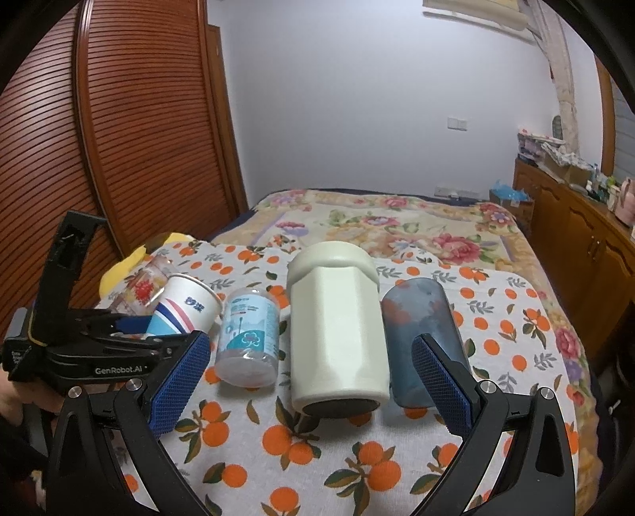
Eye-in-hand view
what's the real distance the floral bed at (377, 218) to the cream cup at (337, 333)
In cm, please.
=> Around 96.4 centimetres.
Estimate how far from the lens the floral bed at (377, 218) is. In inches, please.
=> Around 41.2 inches.
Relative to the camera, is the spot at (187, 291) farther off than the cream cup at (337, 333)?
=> Yes.
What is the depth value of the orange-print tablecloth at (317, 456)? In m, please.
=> Around 0.142 metres.
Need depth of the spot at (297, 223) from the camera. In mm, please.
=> Around 1037 millimetres.
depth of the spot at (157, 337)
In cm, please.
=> Around 15.8 centimetres.
